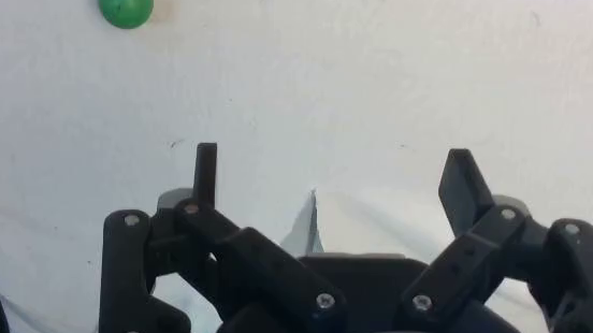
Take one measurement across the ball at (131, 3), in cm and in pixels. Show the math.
Physical size ~ 4.3 cm
Edges: (98, 3), (154, 3)
Size in pixels = 154 - 98 = 56 px
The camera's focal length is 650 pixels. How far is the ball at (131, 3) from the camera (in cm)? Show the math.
Depth = focal length * physical size / size in pixels = 650 * 4.3 / 56 = 49.9 cm
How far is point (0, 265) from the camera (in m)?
0.785
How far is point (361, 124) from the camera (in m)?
0.633
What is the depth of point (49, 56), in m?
0.585
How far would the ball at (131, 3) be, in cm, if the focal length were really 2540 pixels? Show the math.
Depth = focal length * physical size / size in pixels = 2540 * 4.3 / 56 = 195.0 cm
